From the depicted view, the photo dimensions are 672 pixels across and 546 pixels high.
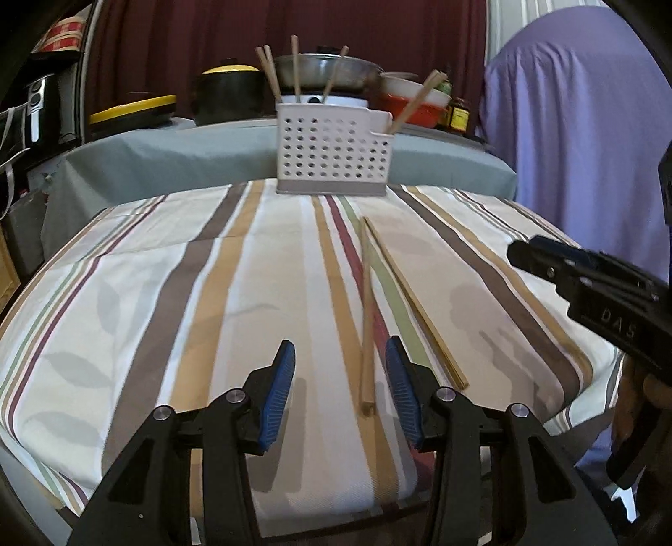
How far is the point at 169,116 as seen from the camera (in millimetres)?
527

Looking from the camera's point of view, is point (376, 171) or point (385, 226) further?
point (376, 171)

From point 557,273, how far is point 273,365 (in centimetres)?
15.8

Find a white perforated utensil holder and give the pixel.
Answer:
[332, 156]

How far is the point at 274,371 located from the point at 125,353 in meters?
0.13

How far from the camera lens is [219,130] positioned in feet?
1.54

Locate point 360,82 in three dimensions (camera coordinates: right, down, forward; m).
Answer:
(0.054, -0.494, 0.495)

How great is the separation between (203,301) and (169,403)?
0.09 metres

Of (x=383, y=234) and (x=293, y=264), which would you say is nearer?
(x=293, y=264)

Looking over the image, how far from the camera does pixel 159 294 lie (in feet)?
0.57

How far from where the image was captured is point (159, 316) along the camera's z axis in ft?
0.52

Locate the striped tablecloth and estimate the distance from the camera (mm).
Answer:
(235, 294), 186 mm

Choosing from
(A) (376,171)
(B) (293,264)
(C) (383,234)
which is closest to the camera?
(B) (293,264)

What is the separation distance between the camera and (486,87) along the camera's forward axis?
69.1 centimetres

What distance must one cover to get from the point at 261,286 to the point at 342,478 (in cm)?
14.9

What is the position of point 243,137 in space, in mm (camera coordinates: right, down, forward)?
(-209, -318, 470)

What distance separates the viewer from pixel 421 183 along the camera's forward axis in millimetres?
572

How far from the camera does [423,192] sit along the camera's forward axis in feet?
1.50

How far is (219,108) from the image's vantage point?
1.636 ft
